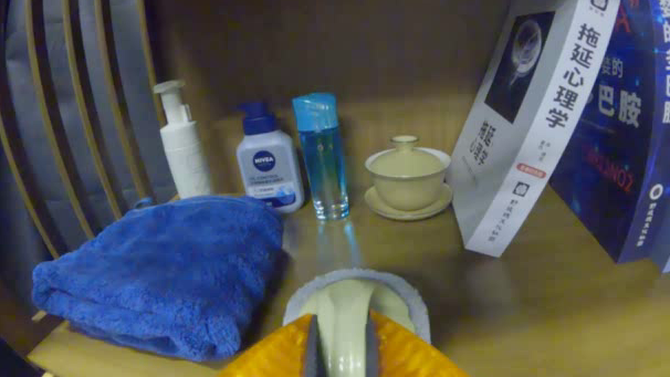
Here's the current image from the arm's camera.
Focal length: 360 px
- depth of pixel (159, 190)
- About 40.9 centimetres
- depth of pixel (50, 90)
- About 23.6 centimetres
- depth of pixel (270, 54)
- About 38.8 centimetres
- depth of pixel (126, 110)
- About 34.9 centimetres
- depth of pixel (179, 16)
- About 37.7 centimetres
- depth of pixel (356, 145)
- About 42.2 centimetres
